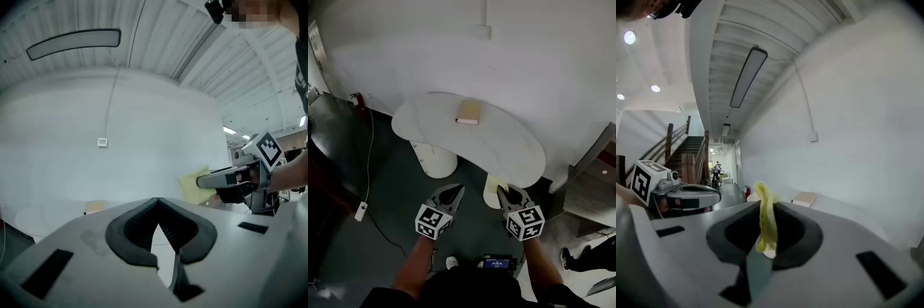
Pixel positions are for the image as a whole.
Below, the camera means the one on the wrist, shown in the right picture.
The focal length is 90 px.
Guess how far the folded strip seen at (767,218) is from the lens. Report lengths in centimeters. Along the camera's viewing axis, the folded strip seen at (767,218) is 8.5 cm out.
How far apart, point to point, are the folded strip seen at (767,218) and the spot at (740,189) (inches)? The real-world distance between the folded strip seen at (767,218) and the spot at (740,189) is approximately 162.5 in.
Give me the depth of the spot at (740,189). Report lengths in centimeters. The camera sees the spot at (740,189) at a depth of 371.7 cm.
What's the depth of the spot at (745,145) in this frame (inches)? In this image, the depth of the spot at (745,145) is roughly 112.1 in.
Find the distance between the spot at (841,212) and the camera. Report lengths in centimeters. From the lens, the spot at (841,212) is about 44.3 cm away.
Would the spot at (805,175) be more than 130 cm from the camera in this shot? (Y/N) N
